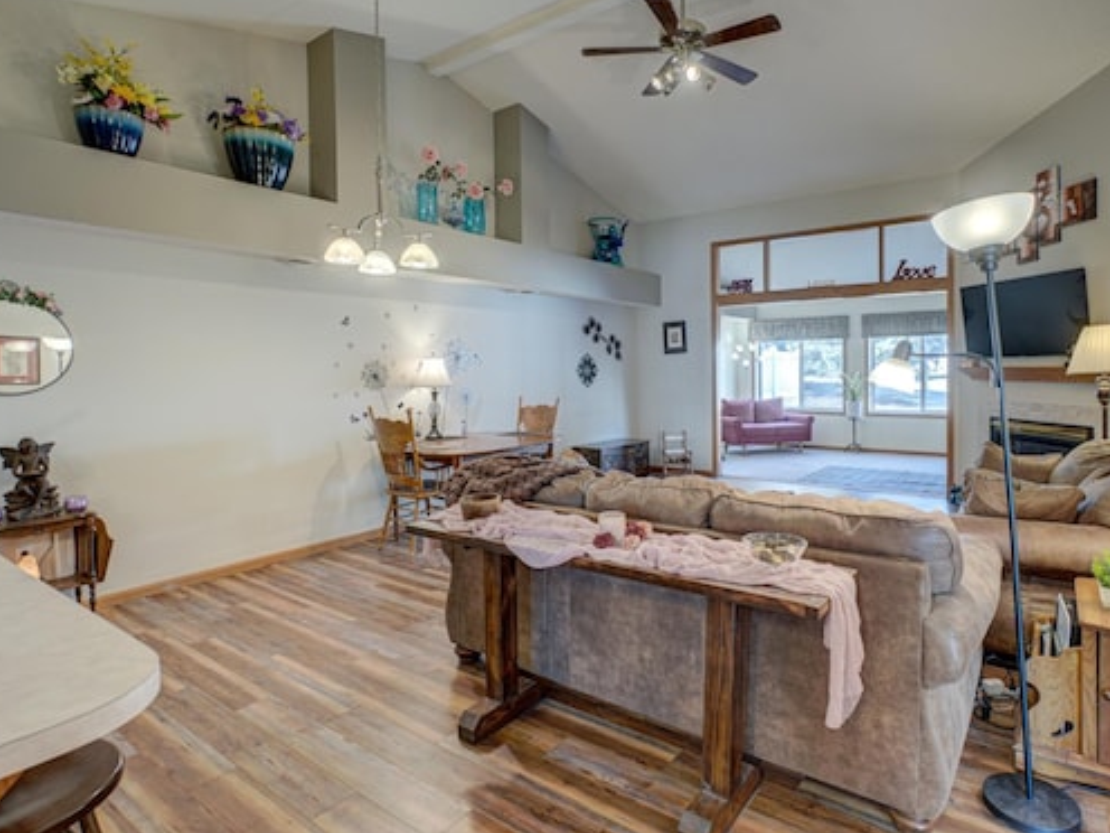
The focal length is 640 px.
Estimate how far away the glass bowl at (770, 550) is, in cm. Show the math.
Edges: (742, 539), (807, 543)
Actual span: about 19.5 cm
Span in the image = sqrt((807 - 742)^2 + (543 - 539)^2) = 65 px
Distance from the camera = focal length * actual span / span in the image = 640 * 19.5 / 65 = 192.0 cm
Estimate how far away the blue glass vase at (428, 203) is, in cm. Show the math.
Edges: (426, 179), (428, 223)
Actual span: about 35.9 cm
Span in the image = sqrt((428 - 426)^2 + (223 - 179)^2) = 44 px
Distance from the camera = focal length * actual span / span in the image = 640 * 35.9 / 44 = 522.2 cm
